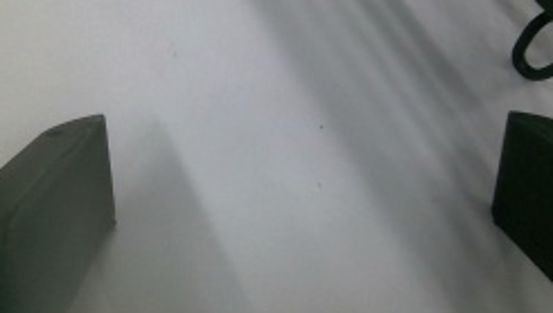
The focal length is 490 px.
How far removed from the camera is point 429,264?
0.323 ft

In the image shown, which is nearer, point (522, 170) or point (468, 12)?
point (522, 170)

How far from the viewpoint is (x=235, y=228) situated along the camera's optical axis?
10.1 centimetres

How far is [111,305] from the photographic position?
9.5 cm

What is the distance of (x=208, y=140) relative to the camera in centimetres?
10.9

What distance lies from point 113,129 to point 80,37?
3.0 cm

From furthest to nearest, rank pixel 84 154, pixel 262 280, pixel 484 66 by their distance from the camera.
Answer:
pixel 484 66 > pixel 262 280 > pixel 84 154

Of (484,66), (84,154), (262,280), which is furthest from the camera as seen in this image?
(484,66)

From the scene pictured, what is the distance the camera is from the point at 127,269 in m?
0.098

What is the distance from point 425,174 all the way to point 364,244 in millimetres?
20

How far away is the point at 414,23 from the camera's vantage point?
0.123 metres

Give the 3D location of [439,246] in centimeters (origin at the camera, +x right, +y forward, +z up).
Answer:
(3.2, 10.0, -1.8)

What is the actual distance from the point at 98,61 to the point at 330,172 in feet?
0.206

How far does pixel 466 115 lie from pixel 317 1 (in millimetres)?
47

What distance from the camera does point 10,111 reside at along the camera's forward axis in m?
0.112

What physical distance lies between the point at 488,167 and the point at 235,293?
5.9cm

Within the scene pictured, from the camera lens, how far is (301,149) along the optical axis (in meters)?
0.108

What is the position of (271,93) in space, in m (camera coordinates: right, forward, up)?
(-0.001, 0.114, 0.015)

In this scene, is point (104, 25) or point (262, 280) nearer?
point (262, 280)

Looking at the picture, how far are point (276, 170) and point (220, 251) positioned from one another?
0.81 inches

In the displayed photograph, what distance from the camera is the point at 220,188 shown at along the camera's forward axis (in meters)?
0.105

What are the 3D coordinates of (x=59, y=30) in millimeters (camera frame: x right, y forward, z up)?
(-56, 122, 33)

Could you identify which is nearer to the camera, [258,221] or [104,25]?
[258,221]
